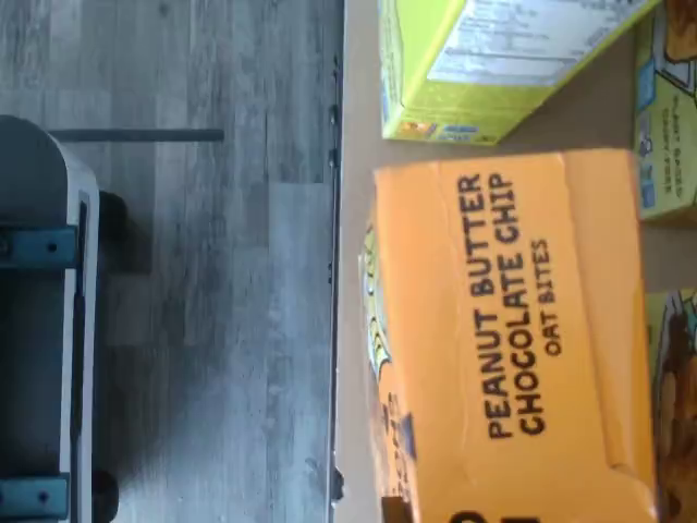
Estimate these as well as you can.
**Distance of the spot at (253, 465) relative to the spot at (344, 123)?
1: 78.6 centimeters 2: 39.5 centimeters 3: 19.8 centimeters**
1

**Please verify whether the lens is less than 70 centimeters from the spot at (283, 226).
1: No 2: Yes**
1

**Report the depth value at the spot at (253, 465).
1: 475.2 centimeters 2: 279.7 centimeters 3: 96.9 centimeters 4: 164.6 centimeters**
3

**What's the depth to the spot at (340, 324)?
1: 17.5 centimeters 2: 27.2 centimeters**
2

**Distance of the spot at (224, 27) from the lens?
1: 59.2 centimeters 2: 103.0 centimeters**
2

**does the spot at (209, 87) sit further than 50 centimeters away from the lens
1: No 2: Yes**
2

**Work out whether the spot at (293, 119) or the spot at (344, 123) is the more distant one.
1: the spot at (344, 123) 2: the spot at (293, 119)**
2

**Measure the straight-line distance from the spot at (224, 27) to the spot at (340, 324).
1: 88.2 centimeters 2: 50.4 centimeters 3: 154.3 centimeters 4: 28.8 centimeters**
1

